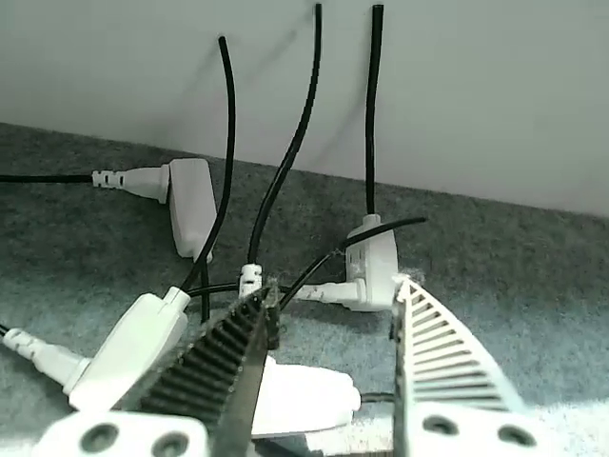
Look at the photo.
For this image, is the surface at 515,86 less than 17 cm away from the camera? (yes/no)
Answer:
No.
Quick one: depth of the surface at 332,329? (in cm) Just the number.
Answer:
24.5
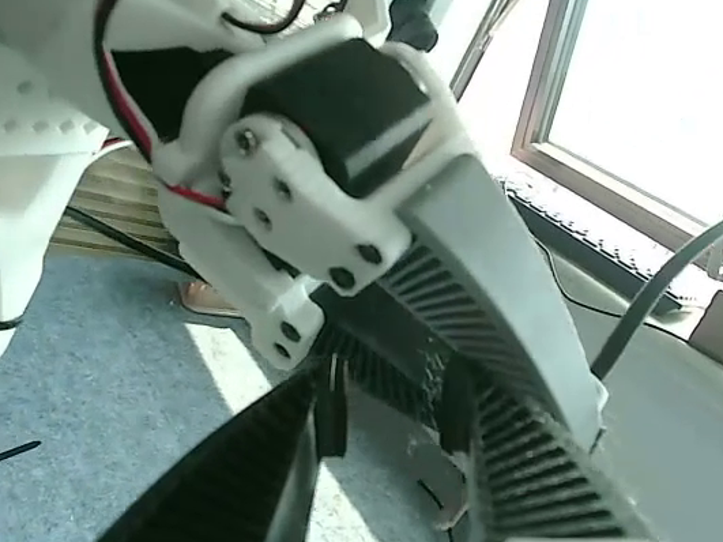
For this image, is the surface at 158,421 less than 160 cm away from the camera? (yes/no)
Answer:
Yes.
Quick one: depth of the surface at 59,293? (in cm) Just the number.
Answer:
82.4
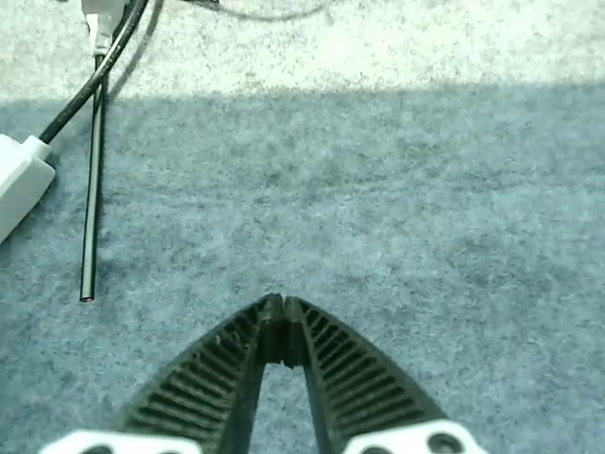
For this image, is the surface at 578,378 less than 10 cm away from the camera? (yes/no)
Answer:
No.
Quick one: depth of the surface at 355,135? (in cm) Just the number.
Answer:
20.2
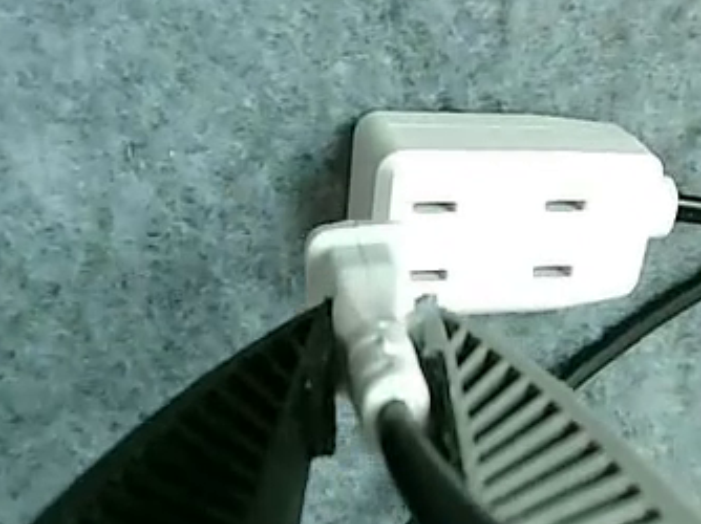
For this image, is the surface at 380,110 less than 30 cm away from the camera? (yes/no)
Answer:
Yes.
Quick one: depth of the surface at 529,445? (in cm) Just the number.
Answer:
10.2
